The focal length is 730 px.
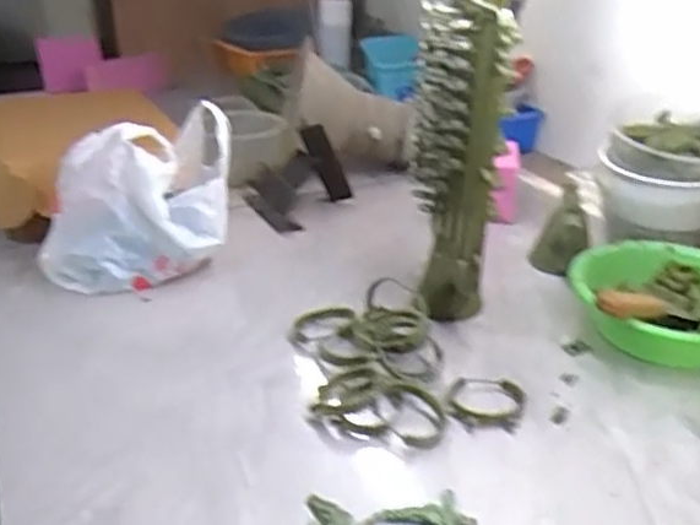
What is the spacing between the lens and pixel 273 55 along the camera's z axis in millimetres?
1563

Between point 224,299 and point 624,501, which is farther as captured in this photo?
point 224,299

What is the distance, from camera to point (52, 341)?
80.6 centimetres

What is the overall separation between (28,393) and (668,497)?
0.590 metres

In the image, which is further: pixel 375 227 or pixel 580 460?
pixel 375 227

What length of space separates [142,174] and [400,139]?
16.82 inches

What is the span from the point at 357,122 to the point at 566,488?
0.680 m

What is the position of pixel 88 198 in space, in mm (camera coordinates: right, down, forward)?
(-312, -77, 883)

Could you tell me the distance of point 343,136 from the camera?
43.93 inches

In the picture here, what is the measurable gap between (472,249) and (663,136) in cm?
32.3

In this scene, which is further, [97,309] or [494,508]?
[97,309]

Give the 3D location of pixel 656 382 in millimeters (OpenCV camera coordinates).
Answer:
(291, 113, 690)

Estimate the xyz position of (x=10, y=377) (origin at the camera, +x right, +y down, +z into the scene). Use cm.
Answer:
(-34.8, 11.7, 75.8)

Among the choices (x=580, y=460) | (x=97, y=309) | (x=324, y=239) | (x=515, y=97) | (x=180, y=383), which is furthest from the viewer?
(x=515, y=97)

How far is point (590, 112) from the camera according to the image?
1202 millimetres

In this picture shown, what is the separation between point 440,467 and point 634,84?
789mm

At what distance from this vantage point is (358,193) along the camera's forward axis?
112.2 centimetres

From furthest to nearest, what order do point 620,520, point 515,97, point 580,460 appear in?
point 515,97 → point 580,460 → point 620,520

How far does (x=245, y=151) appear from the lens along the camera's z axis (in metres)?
1.084

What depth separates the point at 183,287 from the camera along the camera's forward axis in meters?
0.873

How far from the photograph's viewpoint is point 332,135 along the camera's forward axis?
1.116m

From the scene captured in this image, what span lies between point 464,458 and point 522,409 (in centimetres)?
8.3

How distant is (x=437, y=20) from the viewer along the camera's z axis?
73.1 cm
